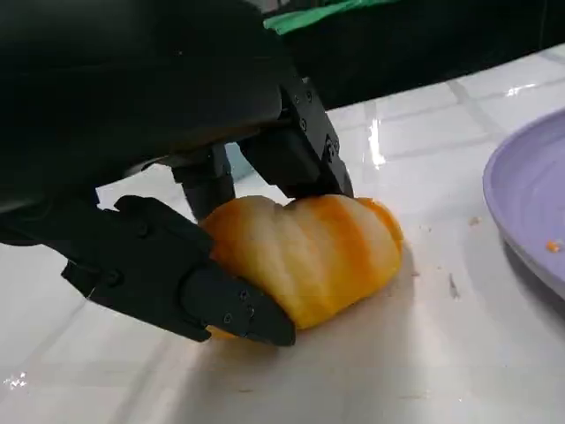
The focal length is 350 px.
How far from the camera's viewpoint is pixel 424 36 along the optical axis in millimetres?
523

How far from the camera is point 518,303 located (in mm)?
126

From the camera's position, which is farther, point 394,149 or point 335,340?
point 394,149

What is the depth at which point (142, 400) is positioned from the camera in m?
0.140

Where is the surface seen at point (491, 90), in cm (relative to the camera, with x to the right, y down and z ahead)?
(19.2, -11.6, 32.3)

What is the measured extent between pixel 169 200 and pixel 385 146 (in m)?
0.201

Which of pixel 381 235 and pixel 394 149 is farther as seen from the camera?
pixel 394 149

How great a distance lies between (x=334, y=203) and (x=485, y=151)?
0.511ft

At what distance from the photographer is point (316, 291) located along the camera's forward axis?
0.121m

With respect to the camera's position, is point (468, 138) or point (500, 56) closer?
point (468, 138)

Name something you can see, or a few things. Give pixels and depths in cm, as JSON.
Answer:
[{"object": "bread", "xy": [304, 256], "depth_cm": 12.0}]

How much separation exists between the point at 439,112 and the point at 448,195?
14.9cm

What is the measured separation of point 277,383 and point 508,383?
0.075 metres

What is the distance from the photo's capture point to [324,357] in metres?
0.132

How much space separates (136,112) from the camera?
0.061 metres

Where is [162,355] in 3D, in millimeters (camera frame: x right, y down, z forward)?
(-57, 65, 158)

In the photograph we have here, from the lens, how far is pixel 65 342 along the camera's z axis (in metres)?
0.189

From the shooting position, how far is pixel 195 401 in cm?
13.2
